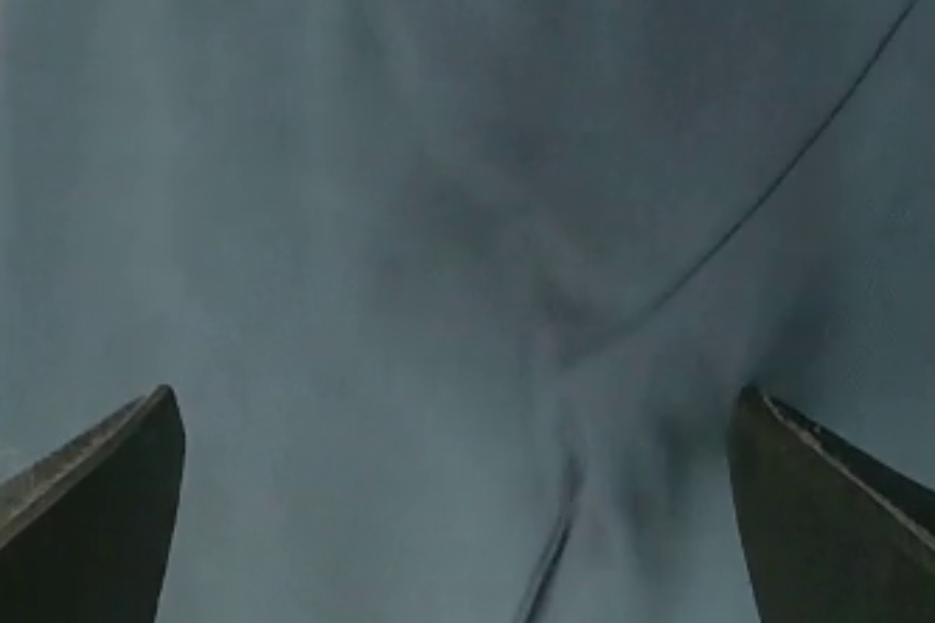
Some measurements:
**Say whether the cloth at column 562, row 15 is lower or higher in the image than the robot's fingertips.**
higher

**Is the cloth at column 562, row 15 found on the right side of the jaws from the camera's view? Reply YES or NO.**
YES

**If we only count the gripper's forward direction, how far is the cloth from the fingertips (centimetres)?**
5.2 centimeters

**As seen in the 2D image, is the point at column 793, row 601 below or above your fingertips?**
below

